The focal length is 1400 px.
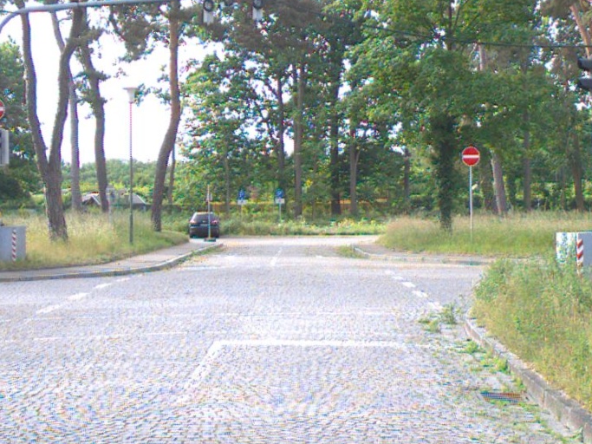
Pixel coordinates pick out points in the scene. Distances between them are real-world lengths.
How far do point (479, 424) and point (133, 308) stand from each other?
12.5 meters

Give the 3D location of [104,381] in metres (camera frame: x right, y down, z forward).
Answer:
(-1.72, 1.36, 12.68)

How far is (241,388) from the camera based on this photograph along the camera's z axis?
473 inches

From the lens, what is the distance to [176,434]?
370 inches

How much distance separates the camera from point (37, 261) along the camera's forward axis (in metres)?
37.8

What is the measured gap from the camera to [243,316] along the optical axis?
20.1 m

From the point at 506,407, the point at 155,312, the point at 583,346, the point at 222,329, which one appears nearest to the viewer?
the point at 506,407

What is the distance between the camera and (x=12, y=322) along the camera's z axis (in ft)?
67.0

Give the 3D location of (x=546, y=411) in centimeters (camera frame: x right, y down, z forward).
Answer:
(205, 148, 1138)

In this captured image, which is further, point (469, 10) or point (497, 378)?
point (469, 10)

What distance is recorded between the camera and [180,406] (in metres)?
10.9

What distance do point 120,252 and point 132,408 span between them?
112 feet

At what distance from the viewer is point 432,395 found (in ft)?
38.4

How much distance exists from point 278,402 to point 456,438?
2.04 meters

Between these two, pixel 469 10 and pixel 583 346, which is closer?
pixel 583 346

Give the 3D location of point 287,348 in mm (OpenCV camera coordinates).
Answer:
(-96, 1320, 15439)

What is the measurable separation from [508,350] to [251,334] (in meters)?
3.84

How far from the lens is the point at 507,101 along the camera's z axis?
4690 centimetres

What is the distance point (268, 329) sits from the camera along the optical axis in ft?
58.9

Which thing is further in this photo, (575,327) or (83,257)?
(83,257)

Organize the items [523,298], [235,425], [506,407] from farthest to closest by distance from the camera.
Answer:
[523,298] → [506,407] → [235,425]

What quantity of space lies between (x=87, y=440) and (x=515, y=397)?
449 cm

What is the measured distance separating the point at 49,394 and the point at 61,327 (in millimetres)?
7338
